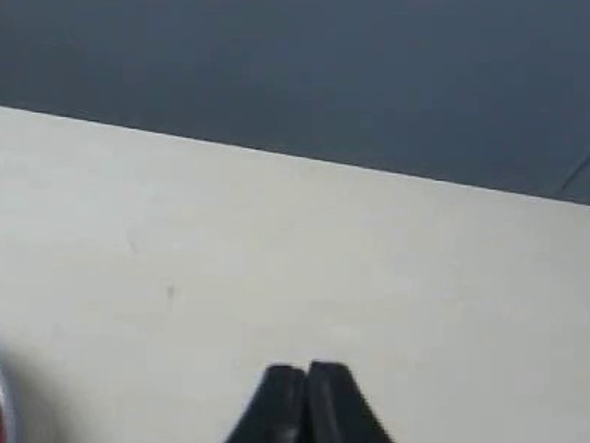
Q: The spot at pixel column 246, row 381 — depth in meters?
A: 0.502
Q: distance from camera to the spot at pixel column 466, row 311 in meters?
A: 0.575
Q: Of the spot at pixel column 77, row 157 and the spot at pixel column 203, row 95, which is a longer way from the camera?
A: spot at pixel column 203, row 95
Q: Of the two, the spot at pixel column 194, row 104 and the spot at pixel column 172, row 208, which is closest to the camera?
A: spot at pixel column 172, row 208
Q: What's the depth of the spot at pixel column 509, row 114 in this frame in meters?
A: 0.964
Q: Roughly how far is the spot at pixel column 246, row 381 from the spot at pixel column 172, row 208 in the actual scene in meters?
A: 0.176
